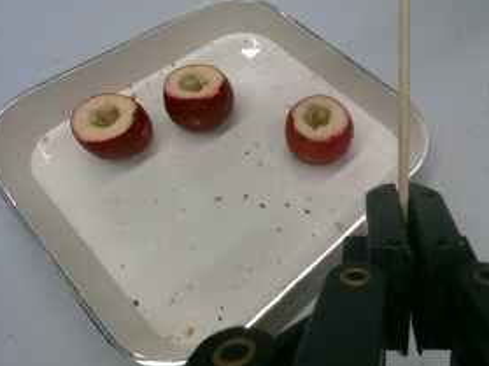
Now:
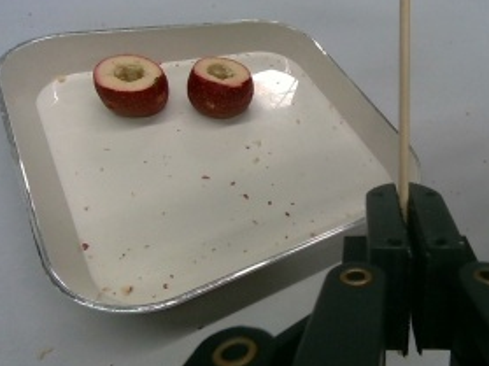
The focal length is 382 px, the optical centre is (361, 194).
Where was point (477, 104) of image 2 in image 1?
[467, 18]
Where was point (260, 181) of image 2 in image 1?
[270, 185]
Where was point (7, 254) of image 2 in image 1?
[73, 330]
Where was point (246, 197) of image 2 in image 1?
[262, 206]
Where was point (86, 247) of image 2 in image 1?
[137, 303]
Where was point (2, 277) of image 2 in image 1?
[78, 351]
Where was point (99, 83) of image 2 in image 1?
[80, 138]
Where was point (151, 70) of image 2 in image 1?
[125, 107]
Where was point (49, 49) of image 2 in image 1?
[19, 114]
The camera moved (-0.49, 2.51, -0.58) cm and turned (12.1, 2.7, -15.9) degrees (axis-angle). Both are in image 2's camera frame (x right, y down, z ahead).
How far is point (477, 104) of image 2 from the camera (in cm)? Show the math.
In image 1: (467, 18)
Lens distortion: small
Corrected for the turn = (467, 18) rotated by (-12.1, -2.7, 15.9) degrees = (472, 139)
Shift in y = 139 - 104 = 35 px
Pixels from centre = 139 - 194 = -55 px
Depth = (focal length * move down - pixels from centre * move ahead) / shift = (382 * 2.51 - (-55) * (-0.58)) / 35 = (958.82 - 31.9) / 35 = 926.92 / 35 = 26.5 cm
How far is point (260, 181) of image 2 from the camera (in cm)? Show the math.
In image 1: (270, 185)
Lens distortion: small
Corrected for the turn = (270, 185) rotated by (-12.1, -2.7, 15.9) degrees = (245, 238)
Shift in y = 238 - 181 = 57 px
Pixels from centre = 238 - 194 = 44 px
Depth = (focal length * move down - pixels from centre * move ahead) / shift = (382 * 2.51 - 44 * (-0.58)) / 57 = (958.82 - (-25.52)) / 57 = 984.34 / 57 = 17.3 cm
